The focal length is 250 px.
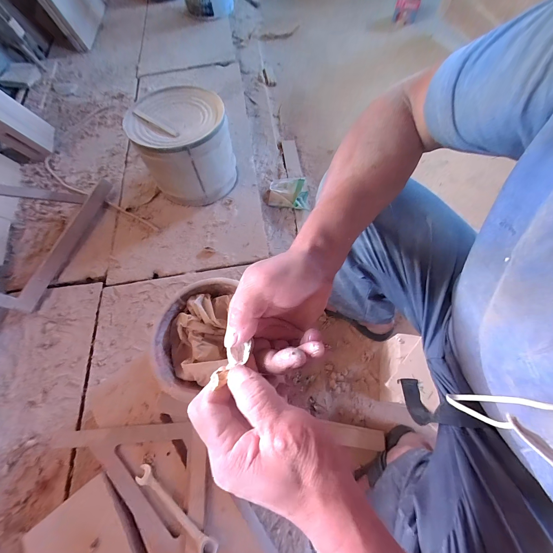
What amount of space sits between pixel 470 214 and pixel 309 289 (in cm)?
101.6

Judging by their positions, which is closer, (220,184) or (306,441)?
(306,441)

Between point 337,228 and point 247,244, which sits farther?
point 247,244

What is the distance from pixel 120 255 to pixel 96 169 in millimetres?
409

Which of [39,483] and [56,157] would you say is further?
[56,157]

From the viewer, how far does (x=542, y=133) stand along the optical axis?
0.189m

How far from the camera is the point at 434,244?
372 millimetres

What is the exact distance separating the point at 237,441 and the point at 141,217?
0.818 m

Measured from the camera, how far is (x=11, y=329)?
0.666 meters

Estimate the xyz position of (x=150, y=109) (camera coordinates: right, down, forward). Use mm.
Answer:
(-356, -474, 704)

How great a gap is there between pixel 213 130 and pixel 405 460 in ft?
2.793

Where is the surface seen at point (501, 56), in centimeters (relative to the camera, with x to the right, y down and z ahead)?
(18.4, -18.0, 20.3)

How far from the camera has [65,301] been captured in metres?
0.696

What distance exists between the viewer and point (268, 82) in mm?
1161

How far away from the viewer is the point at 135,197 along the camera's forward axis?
0.847 m

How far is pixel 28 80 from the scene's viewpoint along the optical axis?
1105 millimetres

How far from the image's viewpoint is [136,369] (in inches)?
21.30

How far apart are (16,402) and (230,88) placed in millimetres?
1268

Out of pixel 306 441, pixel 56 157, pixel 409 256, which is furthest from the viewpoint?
pixel 56 157

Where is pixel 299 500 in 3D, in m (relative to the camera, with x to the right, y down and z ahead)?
(0.014, 0.138, 0.154)

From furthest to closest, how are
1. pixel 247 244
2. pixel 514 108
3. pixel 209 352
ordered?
pixel 247 244 > pixel 209 352 > pixel 514 108

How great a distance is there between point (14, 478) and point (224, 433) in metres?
0.697

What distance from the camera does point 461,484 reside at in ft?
0.967
